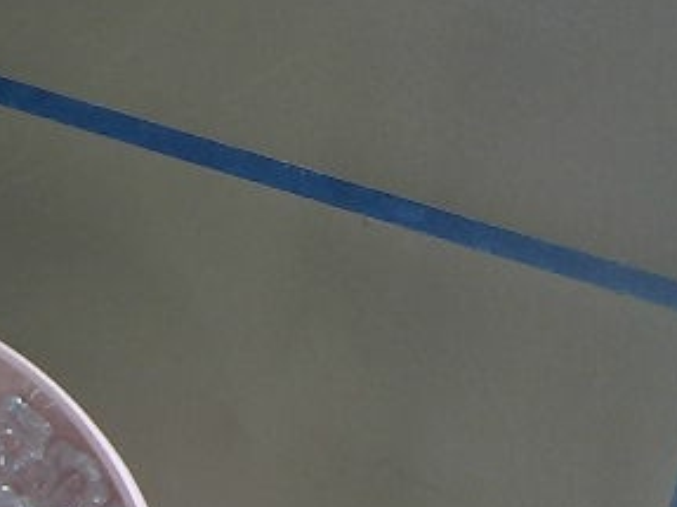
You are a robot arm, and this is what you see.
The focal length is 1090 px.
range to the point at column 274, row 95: 40 cm
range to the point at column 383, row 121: 39 cm
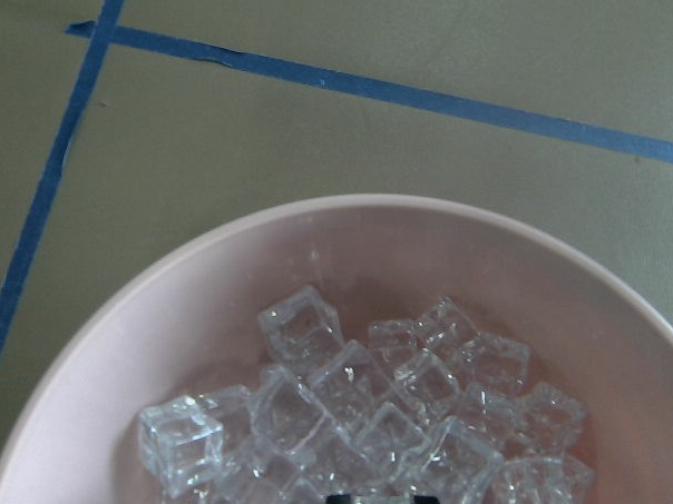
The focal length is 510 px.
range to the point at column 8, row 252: 24 cm
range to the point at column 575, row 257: 14 cm
